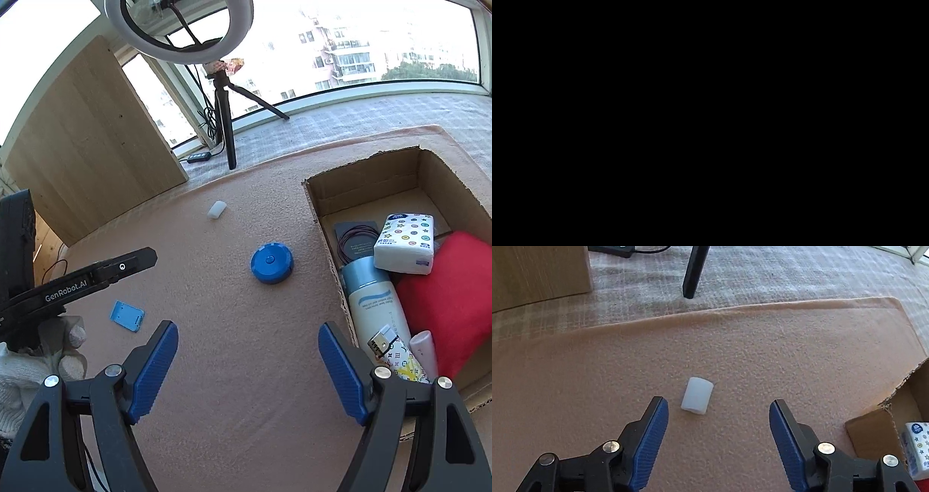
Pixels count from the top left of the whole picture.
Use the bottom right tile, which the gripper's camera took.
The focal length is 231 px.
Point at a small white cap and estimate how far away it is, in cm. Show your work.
Position in the image: (697, 395)
Endpoints: (692, 413), (702, 378)
Apparent size = √((702 - 692)² + (413 - 378)²) = 36 px
True size ≈ 3.1 cm
Depth = focal length × true size / apparent size = 231 × 3.1 / 36 = 19.9 cm
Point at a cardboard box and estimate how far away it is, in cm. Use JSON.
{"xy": [868, 423], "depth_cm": 18.0}
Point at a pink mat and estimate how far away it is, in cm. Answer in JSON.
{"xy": [530, 404], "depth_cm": 15.4}
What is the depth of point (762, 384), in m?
0.219
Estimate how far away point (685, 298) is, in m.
0.254
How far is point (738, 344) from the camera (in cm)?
23.6
